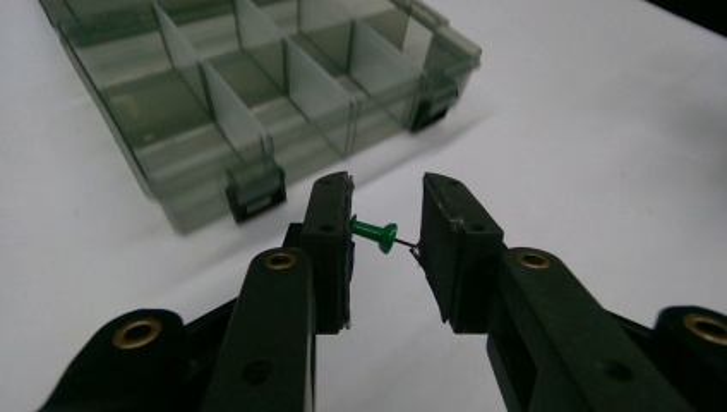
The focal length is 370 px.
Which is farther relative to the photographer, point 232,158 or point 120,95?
point 120,95

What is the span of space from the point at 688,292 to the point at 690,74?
239 mm

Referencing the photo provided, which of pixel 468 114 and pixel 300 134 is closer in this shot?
pixel 300 134

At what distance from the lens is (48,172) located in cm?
18.4

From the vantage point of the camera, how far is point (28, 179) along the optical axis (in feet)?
0.589

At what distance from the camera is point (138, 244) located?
16.7 cm

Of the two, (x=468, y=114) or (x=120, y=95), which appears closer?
(x=120, y=95)

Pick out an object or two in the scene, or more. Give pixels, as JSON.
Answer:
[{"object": "green pushpin", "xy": [374, 232]}]

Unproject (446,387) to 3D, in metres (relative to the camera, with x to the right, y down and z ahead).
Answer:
(0.034, 0.073, 0.150)

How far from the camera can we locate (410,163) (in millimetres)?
219

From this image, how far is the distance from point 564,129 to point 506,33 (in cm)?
11.8

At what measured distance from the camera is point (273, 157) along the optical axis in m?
0.164

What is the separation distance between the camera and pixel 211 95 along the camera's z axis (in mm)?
194

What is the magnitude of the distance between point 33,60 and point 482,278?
294 mm

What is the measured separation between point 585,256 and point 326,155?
0.148m

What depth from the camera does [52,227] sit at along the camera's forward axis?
167 mm

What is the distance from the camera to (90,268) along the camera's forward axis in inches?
6.20

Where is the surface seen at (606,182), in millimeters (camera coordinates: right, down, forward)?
(153, -15, 233)
